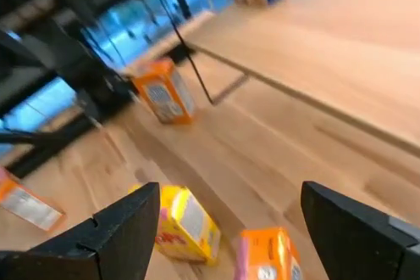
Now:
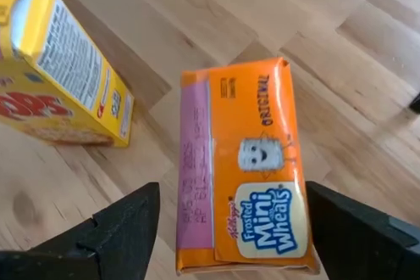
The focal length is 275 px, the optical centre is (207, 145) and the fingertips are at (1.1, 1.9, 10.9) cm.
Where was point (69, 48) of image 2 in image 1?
[191, 213]
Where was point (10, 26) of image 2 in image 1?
[171, 208]
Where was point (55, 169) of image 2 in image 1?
[170, 276]
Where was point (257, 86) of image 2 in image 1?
[268, 241]
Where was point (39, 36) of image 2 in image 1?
[181, 210]
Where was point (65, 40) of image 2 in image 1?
[190, 209]
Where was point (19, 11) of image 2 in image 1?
[175, 201]
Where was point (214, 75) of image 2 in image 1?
[251, 235]
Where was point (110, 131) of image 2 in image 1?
[206, 255]
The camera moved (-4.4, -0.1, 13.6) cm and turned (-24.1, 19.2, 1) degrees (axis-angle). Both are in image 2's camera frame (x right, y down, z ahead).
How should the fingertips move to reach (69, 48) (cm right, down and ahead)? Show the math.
Same point in image 1: (191, 213)
Lens distortion: small
Corrected for the turn = (191, 213) rotated by (24.1, -19.2, -1) degrees = (93, 96)
Shift in y = 96 − 48 = 48 px
Pixels from centre = 96 − 145 = -49 px
Depth = (focal length × move down − pixels from centre × move ahead) / shift = (275 × (-0.1) − (-49) × 13.6) / 48 = (-27.5 − (-666.4)) / 48 = 638.9 / 48 = 13.3 cm
Right of the camera = (x − centre x) × depth / focal length = (69 − 207) × 13.3 / 275 = -6.7 cm
Down from the camera = (y − centre y) × depth / focal length = (48 − 145) × 13.3 / 275 = -4.7 cm
Offset = (right, down, depth) − fingertips = (-6.7, -4.7, 13.3) − (1.1, 1.9, 10.9) = (-7.8, -6.6, 2.4) cm
Between the fingers? no
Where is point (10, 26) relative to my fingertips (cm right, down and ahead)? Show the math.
Same point in image 1: (171, 208)
Lens distortion: small
Corrected for the turn = (171, 208) rotated by (24.1, -19.2, -1) degrees = (68, 91)
Shift in y = 91 − 26 = 65 px
Pixels from centre = 91 − 145 = -54 px
Depth = (focal length × move down − pixels from centre × move ahead) / shift = (275 × (-0.1) − (-54) × 13.6) / 65 = (-27.5 − (-734.4)) / 65 = 706.9 / 65 = 10.9 cm
Right of the camera = (x − centre x) × depth / focal length = (10 − 207) × 10.9 / 275 = -7.8 cm
Down from the camera = (y − centre y) × depth / focal length = (26 − 145) × 10.9 / 275 = -4.7 cm
Offset = (right, down, depth) − fingertips = (-7.8, -4.7, 10.9) − (1.1, 1.9, 10.9) = (-8.9, -6.6, 0.0) cm
Between the fingers? no
